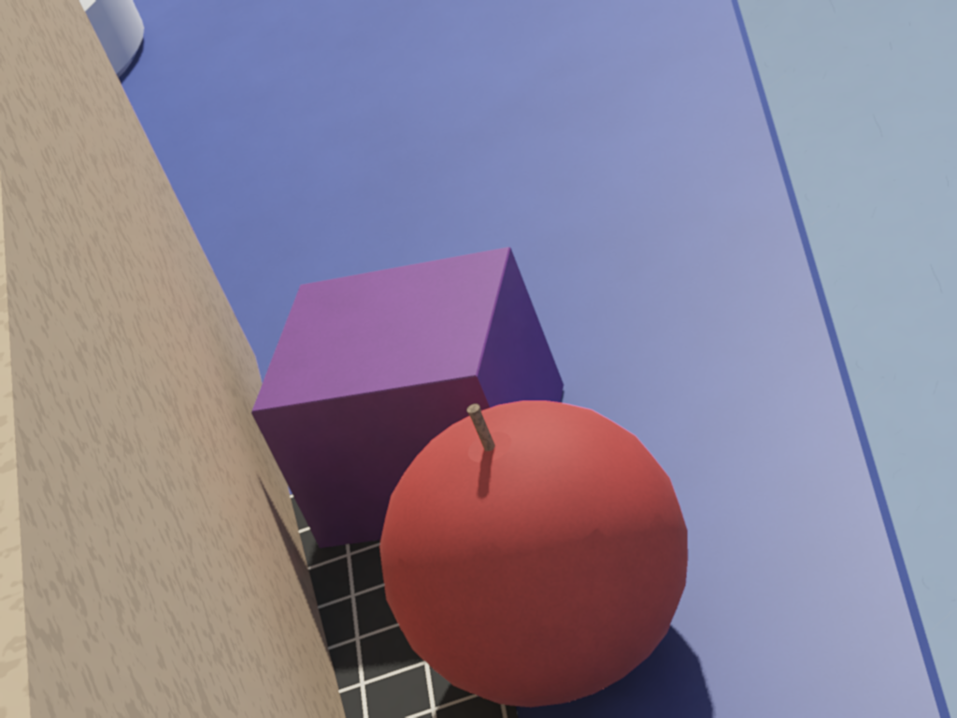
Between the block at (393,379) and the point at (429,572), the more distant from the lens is the block at (393,379).
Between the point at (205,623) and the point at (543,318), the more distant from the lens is the point at (543,318).
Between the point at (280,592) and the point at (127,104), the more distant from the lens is the point at (127,104).
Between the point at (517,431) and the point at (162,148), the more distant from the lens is the point at (162,148).
